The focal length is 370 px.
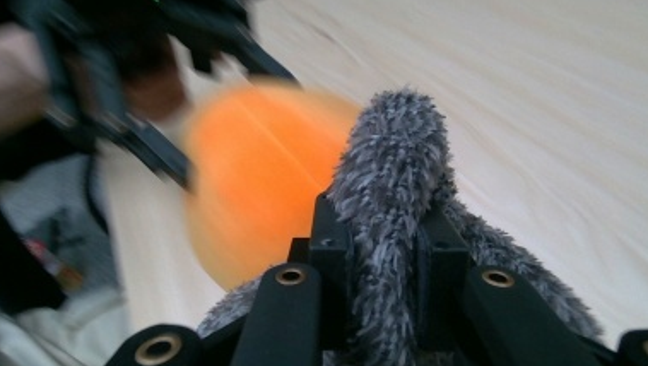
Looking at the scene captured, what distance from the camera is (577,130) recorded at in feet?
0.814

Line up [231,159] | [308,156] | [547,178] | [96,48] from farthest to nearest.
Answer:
[547,178]
[96,48]
[231,159]
[308,156]

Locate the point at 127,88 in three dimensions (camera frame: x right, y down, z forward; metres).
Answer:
(-0.116, -0.056, 0.223)

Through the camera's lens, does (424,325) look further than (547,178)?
No

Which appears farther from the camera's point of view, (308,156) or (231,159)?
(231,159)

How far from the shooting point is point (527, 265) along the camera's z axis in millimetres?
85

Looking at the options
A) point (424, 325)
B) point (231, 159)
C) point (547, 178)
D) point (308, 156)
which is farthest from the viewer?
point (547, 178)

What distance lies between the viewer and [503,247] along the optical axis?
0.295 ft

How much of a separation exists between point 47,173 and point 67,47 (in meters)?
1.770

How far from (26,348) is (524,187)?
42.2 centimetres

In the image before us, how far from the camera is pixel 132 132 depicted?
17.3 cm

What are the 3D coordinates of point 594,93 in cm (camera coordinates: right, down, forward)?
(19.8, -6.6, 26.7)

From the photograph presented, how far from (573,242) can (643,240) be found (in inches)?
1.31

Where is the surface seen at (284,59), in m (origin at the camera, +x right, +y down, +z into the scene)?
(-0.042, -0.133, 0.402)

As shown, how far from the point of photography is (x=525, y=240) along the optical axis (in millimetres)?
206

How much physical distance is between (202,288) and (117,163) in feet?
0.587

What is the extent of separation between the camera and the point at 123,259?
0.266m

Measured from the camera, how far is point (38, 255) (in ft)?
3.609

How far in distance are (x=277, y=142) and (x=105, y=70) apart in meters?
0.124

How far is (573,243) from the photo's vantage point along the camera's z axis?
0.651ft

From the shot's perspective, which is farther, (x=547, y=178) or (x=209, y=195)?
(x=547, y=178)

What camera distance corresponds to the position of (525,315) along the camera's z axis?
5.6 centimetres

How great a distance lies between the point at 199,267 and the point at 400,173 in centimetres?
19.9
